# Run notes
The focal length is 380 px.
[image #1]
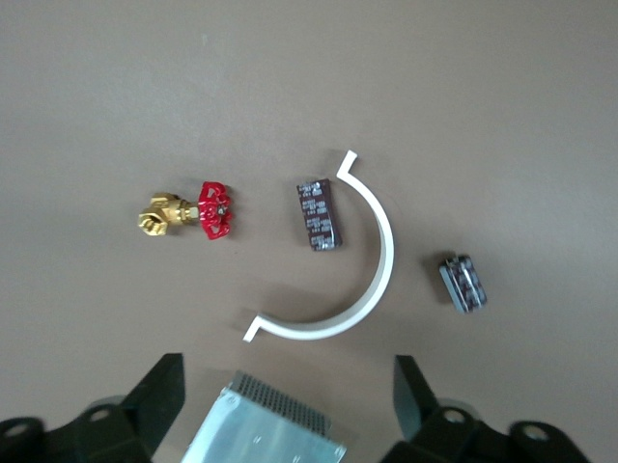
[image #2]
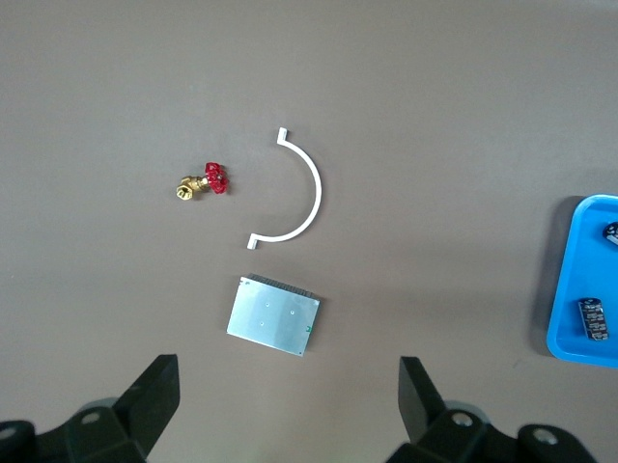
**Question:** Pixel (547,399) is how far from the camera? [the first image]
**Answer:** 38.1 centimetres.

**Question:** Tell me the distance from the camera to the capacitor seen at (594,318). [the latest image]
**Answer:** 57.6 centimetres.

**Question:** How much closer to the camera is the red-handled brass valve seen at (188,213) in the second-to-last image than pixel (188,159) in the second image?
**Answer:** 28.7 centimetres.

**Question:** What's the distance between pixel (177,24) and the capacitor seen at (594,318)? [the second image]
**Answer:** 80.3 centimetres.

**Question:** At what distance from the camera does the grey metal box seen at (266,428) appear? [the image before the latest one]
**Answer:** 34.7 centimetres.

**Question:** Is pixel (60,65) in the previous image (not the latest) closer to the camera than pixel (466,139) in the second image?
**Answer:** Yes.

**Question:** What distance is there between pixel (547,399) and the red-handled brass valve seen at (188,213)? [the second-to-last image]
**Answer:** 40.1 centimetres.

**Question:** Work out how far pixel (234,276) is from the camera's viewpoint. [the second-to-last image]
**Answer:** 36.4 centimetres.

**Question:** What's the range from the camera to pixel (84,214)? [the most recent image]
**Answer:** 63.6 centimetres.

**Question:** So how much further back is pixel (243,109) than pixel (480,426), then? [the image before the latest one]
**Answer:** 23.5 centimetres.

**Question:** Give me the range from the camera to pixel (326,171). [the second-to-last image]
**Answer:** 35.0 centimetres.

